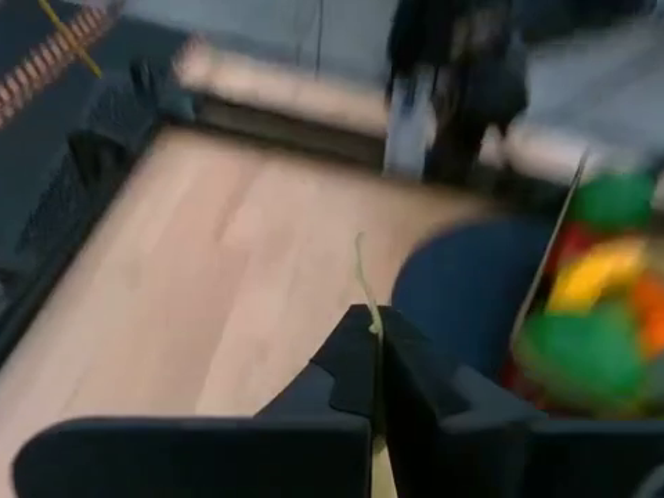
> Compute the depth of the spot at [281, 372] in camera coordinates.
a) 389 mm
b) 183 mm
a
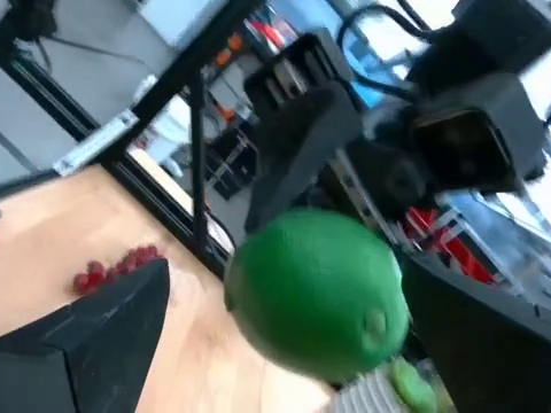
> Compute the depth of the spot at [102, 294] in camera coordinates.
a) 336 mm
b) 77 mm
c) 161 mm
b
